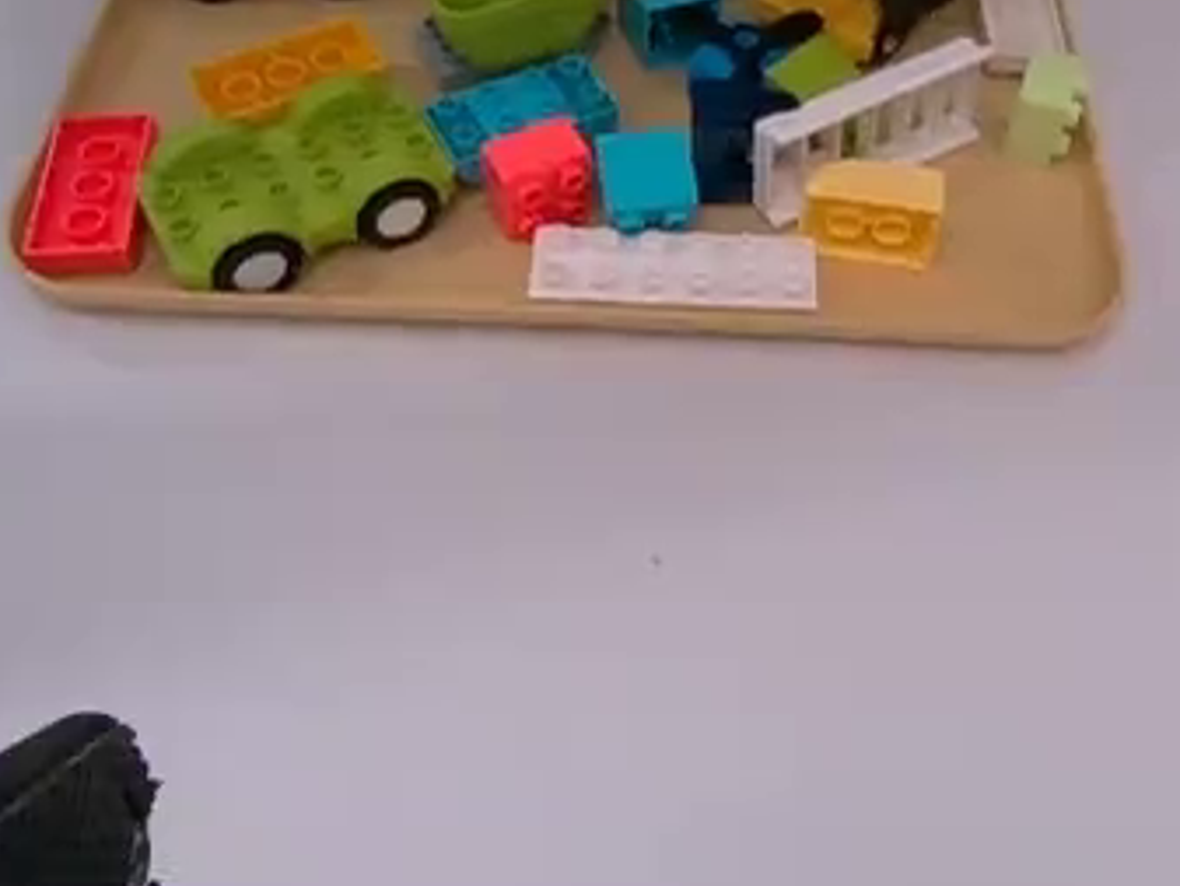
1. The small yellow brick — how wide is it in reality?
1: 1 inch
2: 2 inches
2: 2 inches
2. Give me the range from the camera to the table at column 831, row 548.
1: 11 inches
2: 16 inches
2: 16 inches
